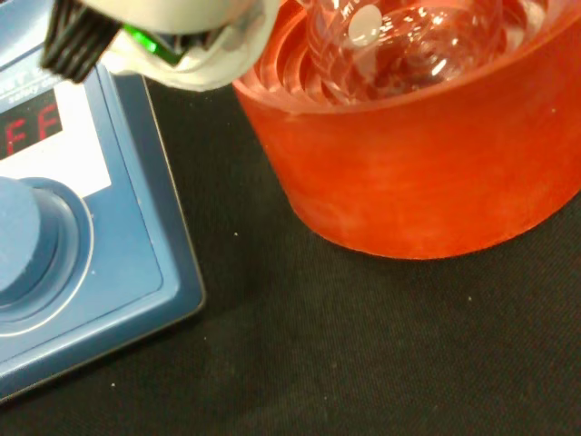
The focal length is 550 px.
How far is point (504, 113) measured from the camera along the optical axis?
0.112m

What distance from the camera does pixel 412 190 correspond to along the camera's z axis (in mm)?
124

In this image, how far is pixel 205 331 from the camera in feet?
0.489

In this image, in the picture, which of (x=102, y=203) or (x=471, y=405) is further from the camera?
(x=102, y=203)

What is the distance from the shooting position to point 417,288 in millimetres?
138

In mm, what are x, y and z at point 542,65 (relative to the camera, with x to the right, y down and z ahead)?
(48, -30, 109)

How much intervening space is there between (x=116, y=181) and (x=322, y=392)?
0.073 metres

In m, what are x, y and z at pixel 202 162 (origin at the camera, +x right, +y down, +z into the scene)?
(-0.032, -0.020, 0.197)

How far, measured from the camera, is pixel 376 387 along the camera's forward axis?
12.5cm

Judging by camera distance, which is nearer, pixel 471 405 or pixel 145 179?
pixel 471 405

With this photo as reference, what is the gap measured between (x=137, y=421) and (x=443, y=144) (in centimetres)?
9.8

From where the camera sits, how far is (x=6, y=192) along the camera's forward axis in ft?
0.443

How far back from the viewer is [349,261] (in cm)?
14.9

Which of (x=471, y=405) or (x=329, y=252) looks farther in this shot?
(x=329, y=252)

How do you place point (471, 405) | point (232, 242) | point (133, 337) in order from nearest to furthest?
point (471, 405), point (133, 337), point (232, 242)

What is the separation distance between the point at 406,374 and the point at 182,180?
10.7cm

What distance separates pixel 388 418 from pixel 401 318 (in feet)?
0.079

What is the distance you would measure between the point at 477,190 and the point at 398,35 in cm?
4.6

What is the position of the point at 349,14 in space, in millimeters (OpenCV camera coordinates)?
(14, -51, 140)

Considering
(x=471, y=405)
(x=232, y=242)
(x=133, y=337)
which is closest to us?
(x=471, y=405)

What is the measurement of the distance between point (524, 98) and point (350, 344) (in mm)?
67

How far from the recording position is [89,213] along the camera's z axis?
13.9 cm

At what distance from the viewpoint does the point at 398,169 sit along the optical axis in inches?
4.73
